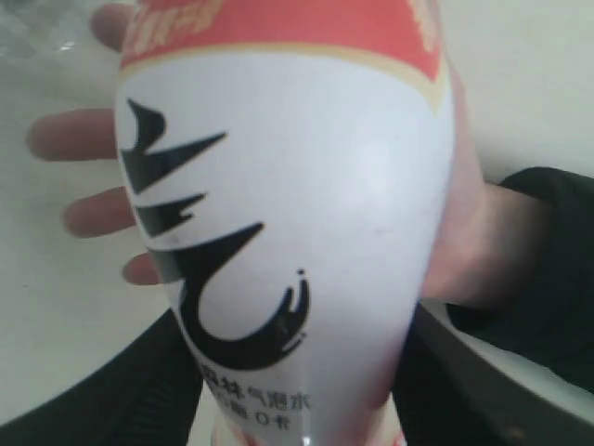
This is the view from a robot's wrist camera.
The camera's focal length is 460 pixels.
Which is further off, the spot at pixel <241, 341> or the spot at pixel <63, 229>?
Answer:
the spot at pixel <63, 229>
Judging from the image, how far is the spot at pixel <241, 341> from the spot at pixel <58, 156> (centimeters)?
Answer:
11.9 centimeters
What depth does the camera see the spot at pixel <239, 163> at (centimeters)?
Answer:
6.5 centimeters
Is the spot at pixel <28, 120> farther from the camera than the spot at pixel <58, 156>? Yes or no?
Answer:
yes
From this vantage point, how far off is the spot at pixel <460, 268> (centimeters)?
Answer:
19.9 centimeters
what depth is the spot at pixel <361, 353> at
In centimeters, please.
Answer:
7.8 centimeters
